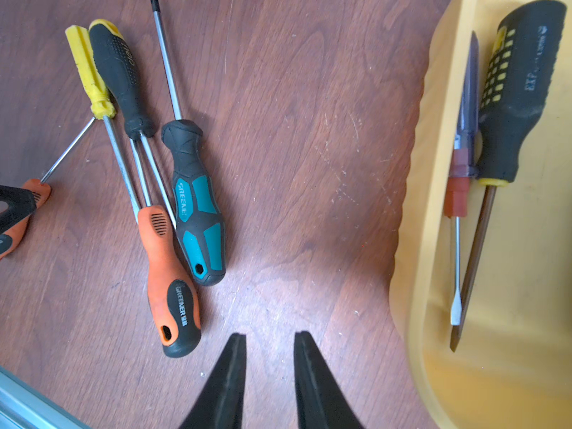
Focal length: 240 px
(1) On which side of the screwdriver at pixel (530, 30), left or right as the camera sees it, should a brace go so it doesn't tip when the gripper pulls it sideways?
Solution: left
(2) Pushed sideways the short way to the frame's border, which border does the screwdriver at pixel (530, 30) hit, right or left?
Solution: right
